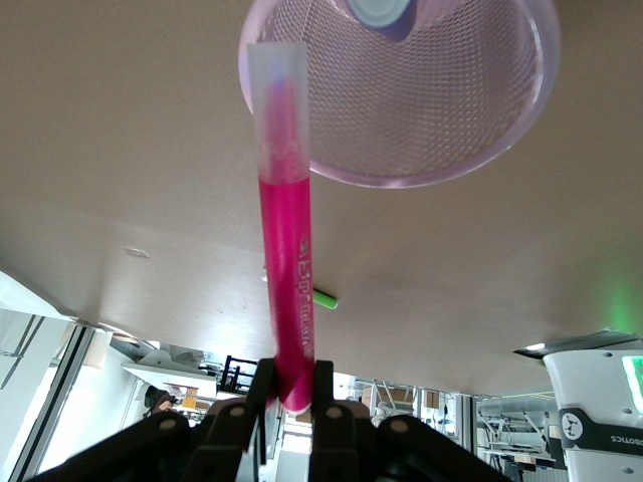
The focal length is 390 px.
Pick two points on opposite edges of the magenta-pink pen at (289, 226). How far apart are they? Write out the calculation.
Real span ≈ 1.3 cm
Opposite edges: (264, 228), (310, 226)
Apparent span = √((310 − 264)² + (228 − 226)²) = 46 px
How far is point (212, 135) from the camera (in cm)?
28.6
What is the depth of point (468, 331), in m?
0.615
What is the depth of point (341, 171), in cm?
15.8
